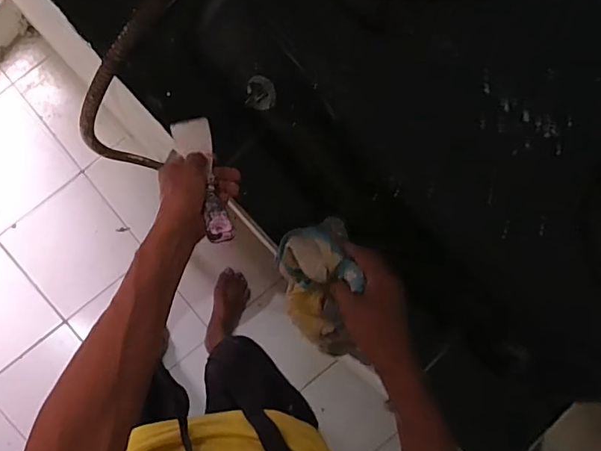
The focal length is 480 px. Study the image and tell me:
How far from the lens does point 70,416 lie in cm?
33.6

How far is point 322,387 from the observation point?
1540 mm

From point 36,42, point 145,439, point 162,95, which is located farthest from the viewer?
point 36,42

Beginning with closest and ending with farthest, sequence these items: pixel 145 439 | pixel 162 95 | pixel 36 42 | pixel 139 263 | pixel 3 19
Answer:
1. pixel 139 263
2. pixel 145 439
3. pixel 162 95
4. pixel 3 19
5. pixel 36 42

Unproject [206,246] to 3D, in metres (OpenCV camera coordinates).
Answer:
(-0.280, 0.063, 1.371)

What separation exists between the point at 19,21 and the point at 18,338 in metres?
0.858

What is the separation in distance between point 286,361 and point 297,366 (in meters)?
0.037

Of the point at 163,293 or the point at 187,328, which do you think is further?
the point at 187,328

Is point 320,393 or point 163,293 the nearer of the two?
point 163,293

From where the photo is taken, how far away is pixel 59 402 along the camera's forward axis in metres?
0.341

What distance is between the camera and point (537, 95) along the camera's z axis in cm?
63.0

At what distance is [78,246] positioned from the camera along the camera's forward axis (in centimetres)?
126.2

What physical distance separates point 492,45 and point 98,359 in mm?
540

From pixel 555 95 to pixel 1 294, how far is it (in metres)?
1.291

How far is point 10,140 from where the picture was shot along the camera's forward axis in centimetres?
119.3

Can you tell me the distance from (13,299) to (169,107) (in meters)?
0.935

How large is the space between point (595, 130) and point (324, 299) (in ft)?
1.217

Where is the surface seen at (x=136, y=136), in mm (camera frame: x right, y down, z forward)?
(-449, -240, 1246)

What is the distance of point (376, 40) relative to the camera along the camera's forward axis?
57.1cm

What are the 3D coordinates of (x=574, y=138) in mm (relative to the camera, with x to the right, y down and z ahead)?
(305, -100, 650)

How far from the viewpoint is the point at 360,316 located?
55.7 cm

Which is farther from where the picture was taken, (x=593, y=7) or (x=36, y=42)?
(x=36, y=42)

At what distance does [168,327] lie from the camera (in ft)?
4.440
